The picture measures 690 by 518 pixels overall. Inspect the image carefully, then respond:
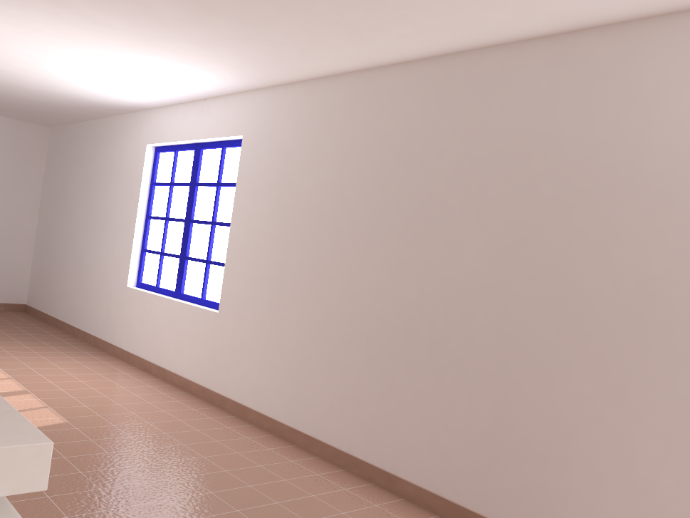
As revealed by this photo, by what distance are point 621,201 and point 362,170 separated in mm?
1676

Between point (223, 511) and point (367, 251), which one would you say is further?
point (367, 251)

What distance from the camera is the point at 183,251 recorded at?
5748 mm

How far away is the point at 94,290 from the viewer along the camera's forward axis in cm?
688

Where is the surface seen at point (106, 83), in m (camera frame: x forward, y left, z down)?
(5.49, 2.07, -1.52)

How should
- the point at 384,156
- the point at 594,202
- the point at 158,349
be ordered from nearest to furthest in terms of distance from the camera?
the point at 594,202 → the point at 384,156 → the point at 158,349

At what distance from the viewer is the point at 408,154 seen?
12.3ft

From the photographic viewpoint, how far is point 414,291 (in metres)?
3.60

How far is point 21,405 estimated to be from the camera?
422 centimetres

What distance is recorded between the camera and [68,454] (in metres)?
3.43

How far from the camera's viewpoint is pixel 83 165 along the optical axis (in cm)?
749

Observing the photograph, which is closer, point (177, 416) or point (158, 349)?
point (177, 416)

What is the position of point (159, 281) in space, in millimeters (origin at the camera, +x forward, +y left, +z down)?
(6061, 1779, 212)

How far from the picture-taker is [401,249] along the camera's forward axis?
12.2 feet

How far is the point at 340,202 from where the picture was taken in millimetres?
4132

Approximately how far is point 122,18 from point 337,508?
9.96 feet

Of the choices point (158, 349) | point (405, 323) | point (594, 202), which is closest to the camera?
point (594, 202)

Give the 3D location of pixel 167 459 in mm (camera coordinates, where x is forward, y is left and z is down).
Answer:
(3580, 1008, 1137)

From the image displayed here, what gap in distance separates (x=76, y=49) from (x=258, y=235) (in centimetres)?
186

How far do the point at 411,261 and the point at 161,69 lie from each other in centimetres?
254

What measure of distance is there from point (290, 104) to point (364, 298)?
165cm

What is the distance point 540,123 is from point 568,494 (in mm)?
1751

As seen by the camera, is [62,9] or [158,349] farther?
[158,349]
